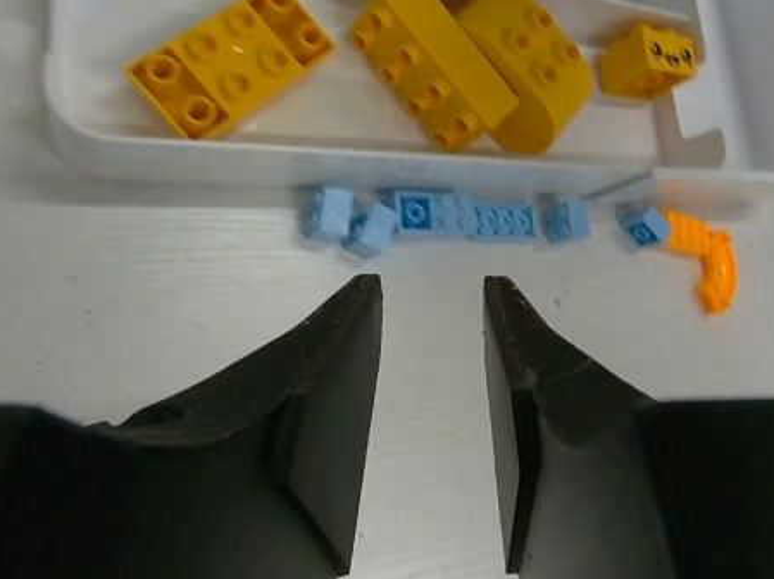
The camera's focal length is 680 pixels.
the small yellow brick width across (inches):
1.8
